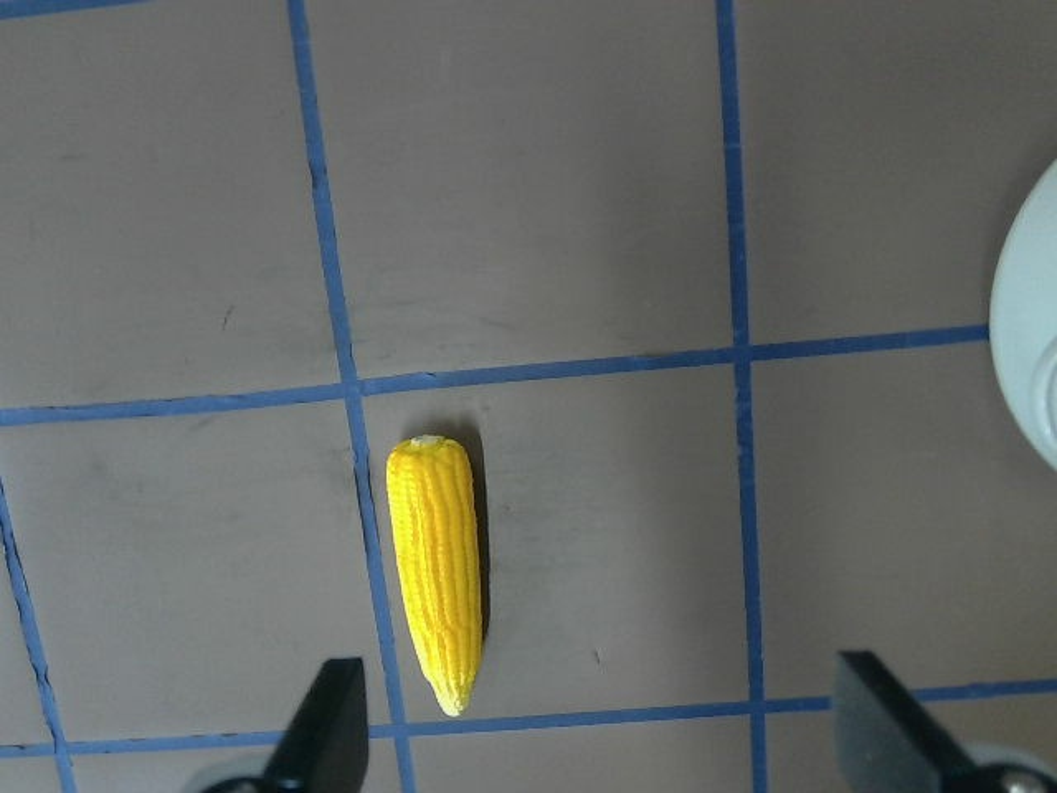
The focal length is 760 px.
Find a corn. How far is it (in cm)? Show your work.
Pixel: (426, 470)
Endpoints: (401, 579), (478, 572)
Size in pixels = sqrt((478 - 401)**2 + (579 - 572)**2) = 77 px
Physical size ~ 4.6 cm
Depth = focal length * physical size / size in pixels = 760 * 4.6 / 77 = 45.4 cm
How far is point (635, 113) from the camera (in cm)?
43.5
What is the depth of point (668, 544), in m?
0.485
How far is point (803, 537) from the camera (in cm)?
48.1
